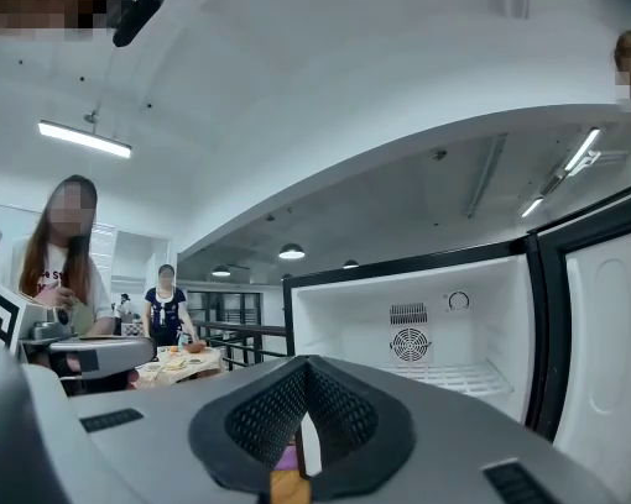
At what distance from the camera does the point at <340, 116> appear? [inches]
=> 53.8 inches
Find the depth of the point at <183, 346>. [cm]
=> 137.6 centimetres
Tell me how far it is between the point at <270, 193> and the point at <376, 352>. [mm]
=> 1577 millimetres
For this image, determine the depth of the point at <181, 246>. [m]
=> 2.793 metres
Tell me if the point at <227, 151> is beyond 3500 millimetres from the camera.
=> nope
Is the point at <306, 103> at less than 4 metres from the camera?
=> yep
